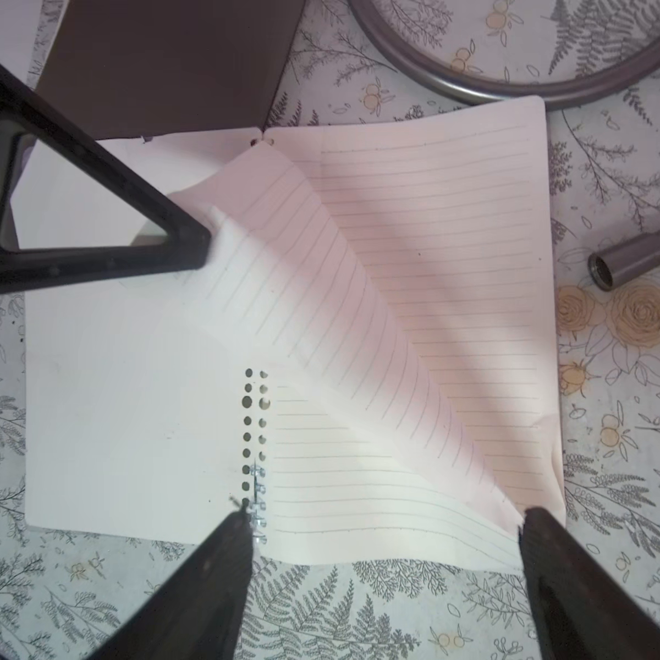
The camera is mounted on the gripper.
Shift the hand to face the dark brown notebook seen at (x=173, y=64): how much over and up or down? (in mm) left 155 mm, up 128 mm
Give me the side offset to the coiled grey hose seen at (x=635, y=67), measured from the fingertips. (in mm) right 140 mm
How far must you still advance to be level with the coiled grey hose seen at (x=635, y=67)? (in mm) roughly 188 mm
Measure the gap from the fingertips to the spiral seen at (x=257, y=492). (in mm) roughly 175 mm
how much further does the gripper need to advance to be level with the dark brown notebook seen at (x=173, y=64)
(in mm) roughly 252 mm
